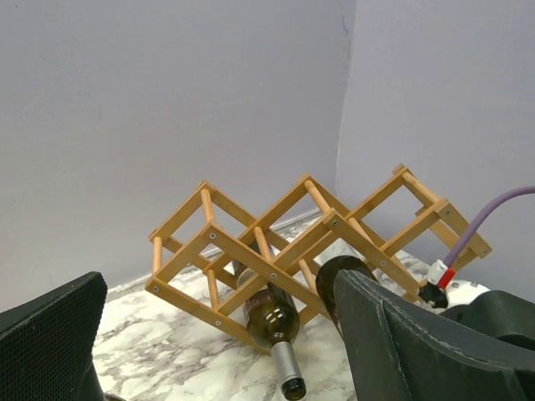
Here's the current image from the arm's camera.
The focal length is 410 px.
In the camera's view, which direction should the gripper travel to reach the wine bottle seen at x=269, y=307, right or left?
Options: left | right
right
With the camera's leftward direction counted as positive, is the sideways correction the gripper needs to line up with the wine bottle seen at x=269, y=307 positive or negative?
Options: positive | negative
negative
